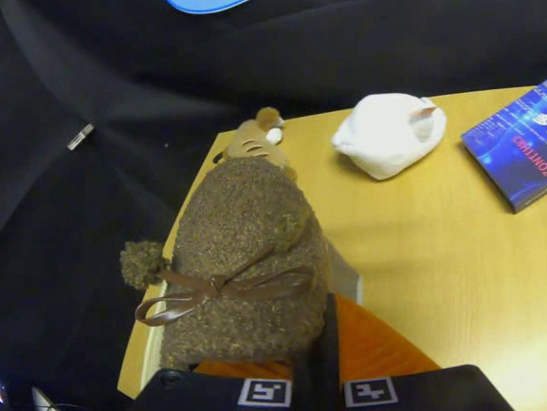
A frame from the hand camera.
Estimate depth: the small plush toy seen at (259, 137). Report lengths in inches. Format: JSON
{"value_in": 25.3}

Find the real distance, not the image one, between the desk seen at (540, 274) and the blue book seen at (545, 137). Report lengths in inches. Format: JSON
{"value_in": 9.2}

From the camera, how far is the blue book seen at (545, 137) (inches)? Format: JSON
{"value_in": 12.6}

